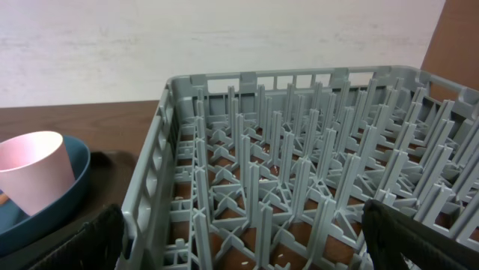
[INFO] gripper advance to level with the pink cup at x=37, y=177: 138 mm
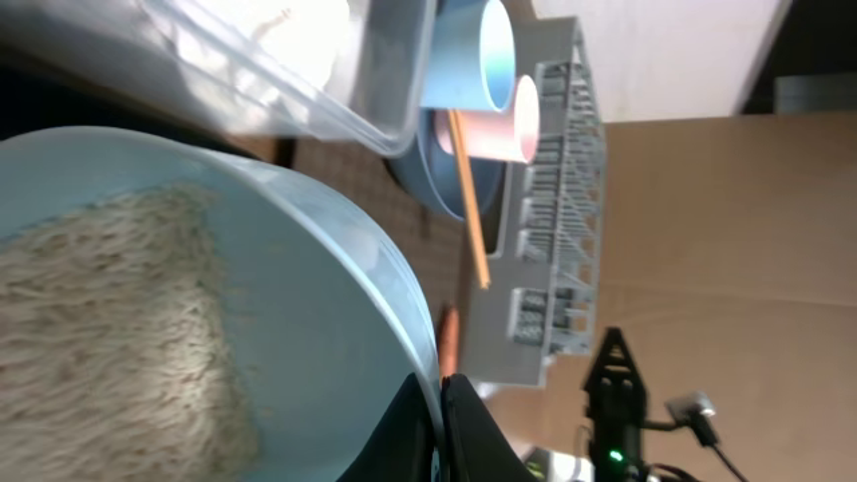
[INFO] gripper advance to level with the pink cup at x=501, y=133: 305 mm
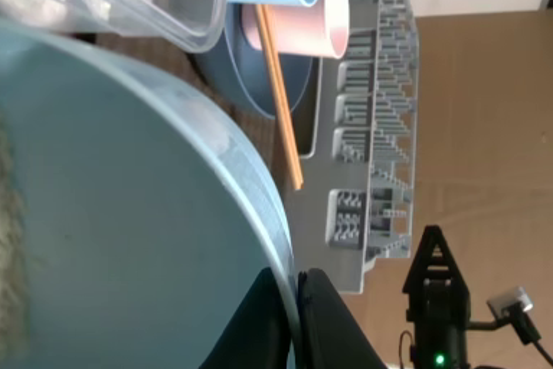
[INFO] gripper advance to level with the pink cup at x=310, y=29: 315 mm
